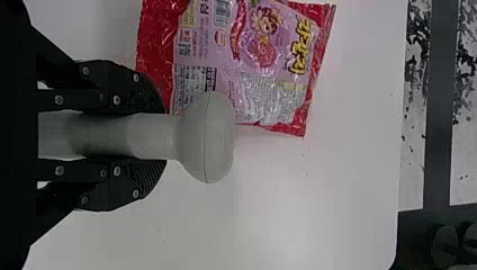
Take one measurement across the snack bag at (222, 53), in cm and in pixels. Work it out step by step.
Physical size ~ 21.3 cm
Endpoints: (139, 38), (316, 70)
Apparent size = sqrt((316 - 139)**2 + (70 - 38)**2) = 180 px
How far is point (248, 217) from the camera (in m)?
0.33
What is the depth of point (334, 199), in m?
0.39
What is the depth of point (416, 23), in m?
1.64
